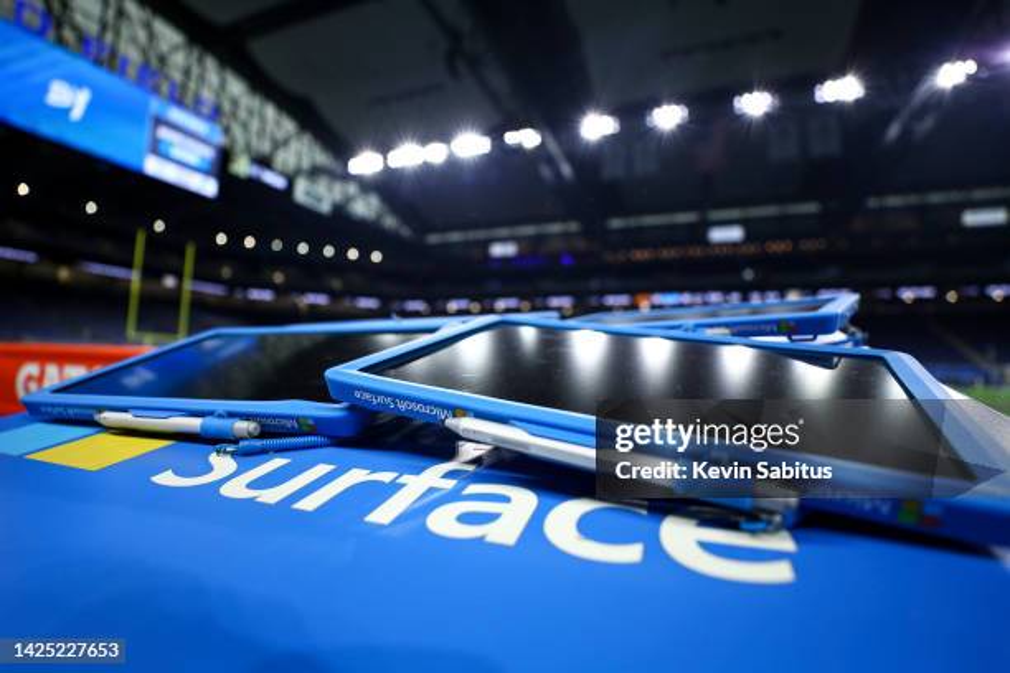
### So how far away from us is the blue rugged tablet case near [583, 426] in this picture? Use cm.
It's about 18.6 centimetres away.

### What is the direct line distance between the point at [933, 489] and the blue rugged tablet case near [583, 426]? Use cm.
Somewhere around 9.9 centimetres.

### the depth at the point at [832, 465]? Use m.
It's roughly 0.156 metres from the lens.

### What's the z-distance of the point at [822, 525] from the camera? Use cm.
The depth is 16.6 centimetres.

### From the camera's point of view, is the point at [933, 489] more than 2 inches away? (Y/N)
Y

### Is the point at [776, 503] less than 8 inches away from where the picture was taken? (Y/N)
Y

